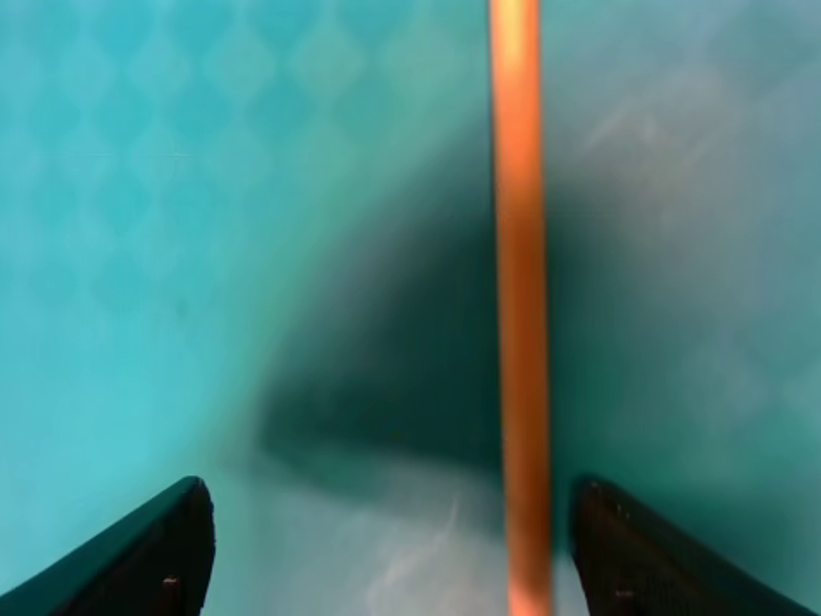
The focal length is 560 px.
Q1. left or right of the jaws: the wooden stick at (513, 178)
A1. right

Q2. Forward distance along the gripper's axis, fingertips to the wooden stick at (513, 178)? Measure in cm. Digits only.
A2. 2.1

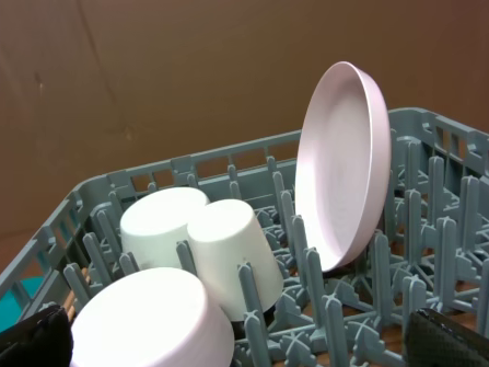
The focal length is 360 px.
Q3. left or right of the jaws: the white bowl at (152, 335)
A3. left

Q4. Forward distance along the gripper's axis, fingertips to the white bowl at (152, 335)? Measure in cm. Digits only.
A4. 8.9

